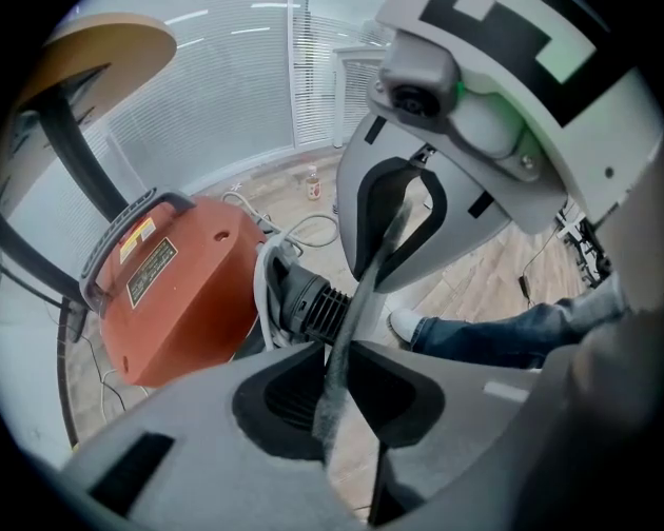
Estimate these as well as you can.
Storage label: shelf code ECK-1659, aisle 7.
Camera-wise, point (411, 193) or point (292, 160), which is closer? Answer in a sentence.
Point (411, 193) is nearer.

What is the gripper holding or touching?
A long, thin grey strip

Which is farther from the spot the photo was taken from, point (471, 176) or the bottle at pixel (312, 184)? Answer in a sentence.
The bottle at pixel (312, 184) sits farther back.

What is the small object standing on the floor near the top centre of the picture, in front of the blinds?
A bottle

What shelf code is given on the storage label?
ECK-1659

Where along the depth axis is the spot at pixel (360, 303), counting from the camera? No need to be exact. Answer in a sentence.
The camera is 11 centimeters from the spot at pixel (360, 303).

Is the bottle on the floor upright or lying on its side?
The bottle is standing upright.

